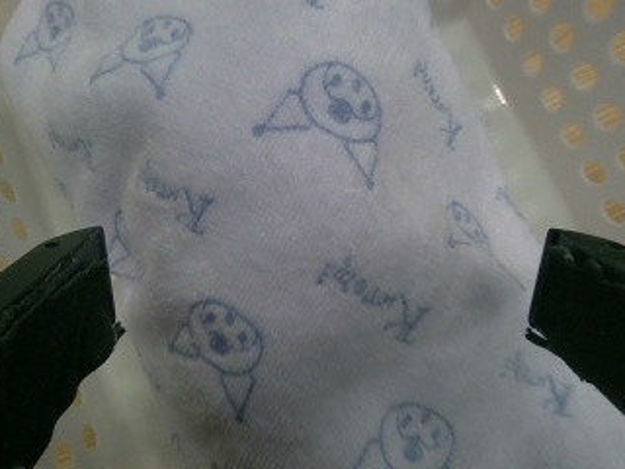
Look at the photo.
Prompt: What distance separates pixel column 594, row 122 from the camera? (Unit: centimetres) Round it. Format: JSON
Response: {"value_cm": 15}

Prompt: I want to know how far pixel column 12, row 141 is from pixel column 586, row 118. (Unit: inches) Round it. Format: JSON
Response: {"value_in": 8}

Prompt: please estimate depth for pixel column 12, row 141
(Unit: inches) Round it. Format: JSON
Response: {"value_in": 6}

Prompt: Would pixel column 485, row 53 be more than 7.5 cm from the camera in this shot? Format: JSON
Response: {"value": true}

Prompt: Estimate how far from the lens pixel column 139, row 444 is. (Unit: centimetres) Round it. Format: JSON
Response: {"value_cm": 15}

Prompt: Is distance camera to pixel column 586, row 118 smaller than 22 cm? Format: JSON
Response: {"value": true}

